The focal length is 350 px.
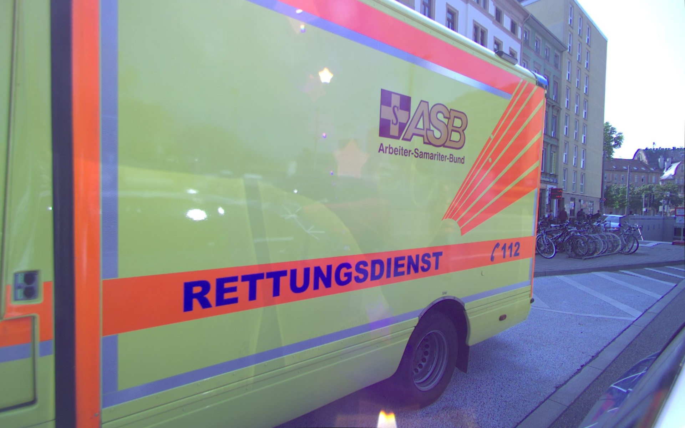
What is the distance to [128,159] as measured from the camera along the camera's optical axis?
4.30 ft

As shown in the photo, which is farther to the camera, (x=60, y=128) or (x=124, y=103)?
(x=124, y=103)

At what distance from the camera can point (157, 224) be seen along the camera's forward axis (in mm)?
1415

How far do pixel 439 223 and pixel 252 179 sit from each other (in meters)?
1.56

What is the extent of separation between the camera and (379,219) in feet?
6.60

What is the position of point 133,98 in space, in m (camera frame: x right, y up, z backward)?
(-0.76, 0.40, -1.31)

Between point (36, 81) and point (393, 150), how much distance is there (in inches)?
63.8

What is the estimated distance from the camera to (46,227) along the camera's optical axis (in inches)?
47.7

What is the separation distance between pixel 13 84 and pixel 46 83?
3.7 inches

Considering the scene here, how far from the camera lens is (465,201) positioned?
106 inches

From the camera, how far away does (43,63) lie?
1.17 metres

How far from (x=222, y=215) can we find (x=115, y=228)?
0.42 meters

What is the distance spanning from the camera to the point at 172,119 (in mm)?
1285

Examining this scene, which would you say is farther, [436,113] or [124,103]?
[436,113]

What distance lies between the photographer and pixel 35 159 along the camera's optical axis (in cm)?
120

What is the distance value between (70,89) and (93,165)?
27cm

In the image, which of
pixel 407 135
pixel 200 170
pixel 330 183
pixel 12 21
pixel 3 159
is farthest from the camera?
pixel 407 135

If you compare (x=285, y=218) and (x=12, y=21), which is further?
(x=285, y=218)

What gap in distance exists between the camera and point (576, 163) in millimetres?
37637

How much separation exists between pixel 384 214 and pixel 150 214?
131cm

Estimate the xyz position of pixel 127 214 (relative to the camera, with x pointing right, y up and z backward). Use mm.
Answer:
(-779, -18, -1311)

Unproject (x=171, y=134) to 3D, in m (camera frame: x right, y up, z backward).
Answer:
(-0.67, 0.29, -1.42)

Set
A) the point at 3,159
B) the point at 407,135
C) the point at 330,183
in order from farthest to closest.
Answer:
1. the point at 407,135
2. the point at 330,183
3. the point at 3,159
